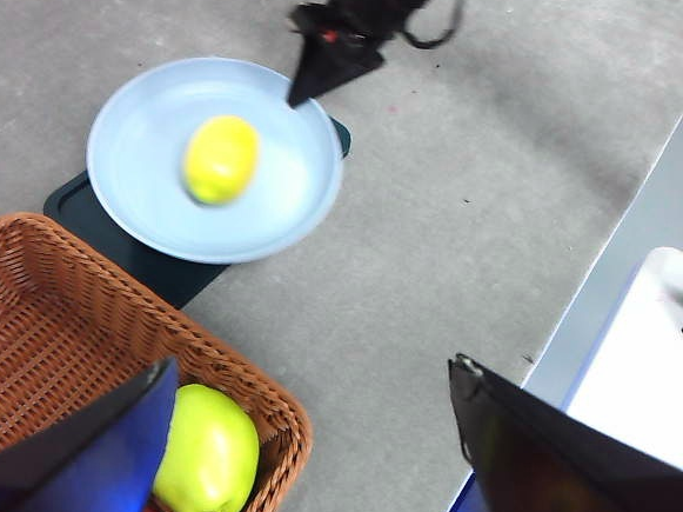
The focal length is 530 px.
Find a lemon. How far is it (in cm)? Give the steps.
Position in the image: (219, 165)
Edge pixels: (209, 203), (231, 116)
Size in pixels = √((231 − 209)² + (203 − 116)²) = 90 px
Actual size ≈ 8.1 cm
Distance from the camera = focal length × actual size ÷ size in pixels = 530 × 8.1 ÷ 90 = 47.7 cm
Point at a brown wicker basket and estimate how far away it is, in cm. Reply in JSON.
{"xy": [44, 326], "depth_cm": 42.0}
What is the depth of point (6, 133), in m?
0.525
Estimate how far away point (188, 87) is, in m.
0.536
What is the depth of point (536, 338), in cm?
45.7
